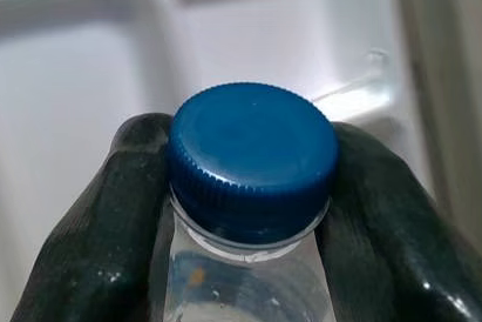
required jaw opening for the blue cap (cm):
2.6
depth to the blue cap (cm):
7.5
